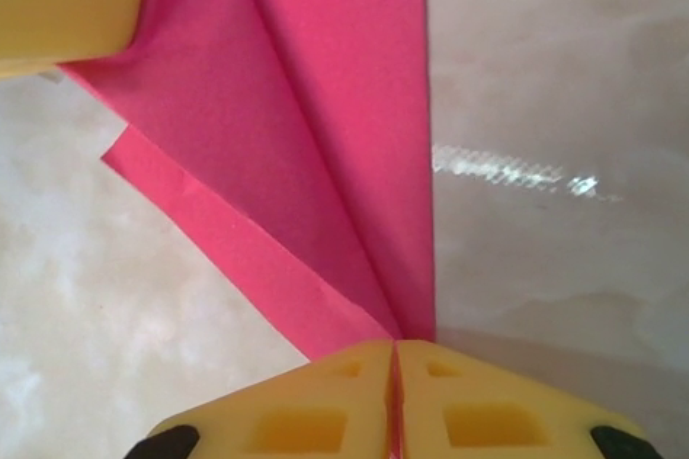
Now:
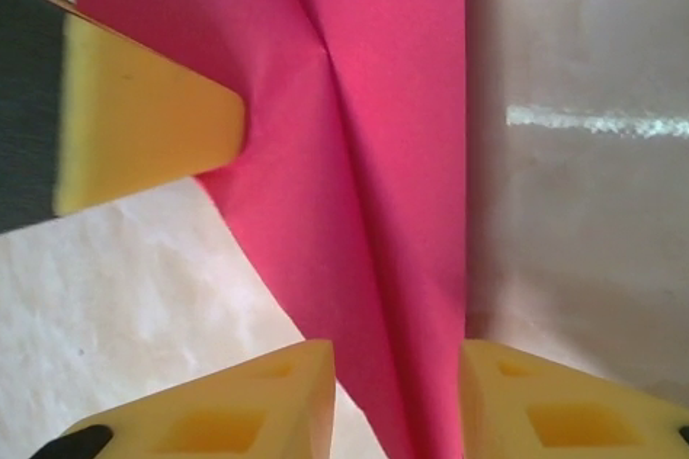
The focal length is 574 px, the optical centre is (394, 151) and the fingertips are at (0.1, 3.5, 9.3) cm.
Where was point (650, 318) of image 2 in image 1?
[523, 237]
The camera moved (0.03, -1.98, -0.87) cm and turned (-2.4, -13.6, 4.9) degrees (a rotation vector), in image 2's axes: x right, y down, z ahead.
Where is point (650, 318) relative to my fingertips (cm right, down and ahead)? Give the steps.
Same point in image 1: (523, 237)
Lens distortion: small
With the camera's turn undone = (523, 237) rotated by (2.4, 13.6, -4.9) degrees = (683, 201)
Parallax in y = 201 − 318 = -117 px
Pixels from centre = 201 − 151 = 50 px
Depth = (focal length × move down − pixels from centre × move ahead) / parallax = (574 × (-1.98) − 50 × (-0.87)) / (-117) = (-1136.52 − (-43.5)) / (-117) = -1093.02 / (-117) = 9.3 cm
Right of the camera = (x − centre x) × depth / focal length = (650 − 394) × 9.3 / 574 = 4.1 cm
Down from the camera = (y − centre y) × depth / focal length = (318 − 151) × 9.3 / 574 = 2.7 cm
From the fingertips = (right, down, depth) − fingertips = (4.1, 2.7, 9.3) − (0.1, 3.5, 9.3) = (4.0, -0.8, 0.0) cm
Would closing now pinch that exact spot? maybe
